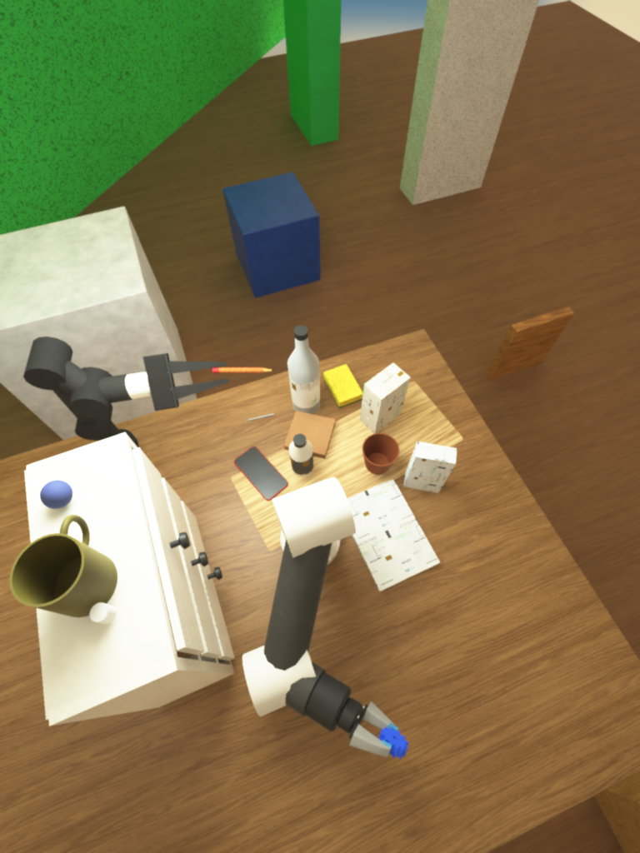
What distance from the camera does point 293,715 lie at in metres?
0.88

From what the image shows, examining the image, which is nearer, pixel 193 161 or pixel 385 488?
pixel 385 488

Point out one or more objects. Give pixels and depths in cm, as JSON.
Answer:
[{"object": "box", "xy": [383, 397], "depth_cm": 103.9}, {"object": "ball", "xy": [56, 494], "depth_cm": 64.4}]

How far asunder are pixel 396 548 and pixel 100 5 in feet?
11.74

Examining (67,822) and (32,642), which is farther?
(32,642)

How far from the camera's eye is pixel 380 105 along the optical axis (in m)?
3.72

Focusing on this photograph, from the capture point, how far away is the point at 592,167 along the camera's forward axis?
3250 mm

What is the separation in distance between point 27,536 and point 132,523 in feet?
1.95

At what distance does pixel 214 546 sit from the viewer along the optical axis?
104.5 centimetres

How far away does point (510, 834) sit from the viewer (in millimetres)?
787

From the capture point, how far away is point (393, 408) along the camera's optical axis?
1.14m

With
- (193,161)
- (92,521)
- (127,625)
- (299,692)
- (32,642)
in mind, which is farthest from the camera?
(193,161)

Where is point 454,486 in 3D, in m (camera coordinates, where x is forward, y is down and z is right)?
(1.110, 0.150, 0.335)

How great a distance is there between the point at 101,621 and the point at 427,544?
27.49 inches

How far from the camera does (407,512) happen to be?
1.06 metres

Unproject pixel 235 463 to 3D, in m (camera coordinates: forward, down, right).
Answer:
(1.140, 0.095, -0.216)

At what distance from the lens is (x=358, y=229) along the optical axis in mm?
2942

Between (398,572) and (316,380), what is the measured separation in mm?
488
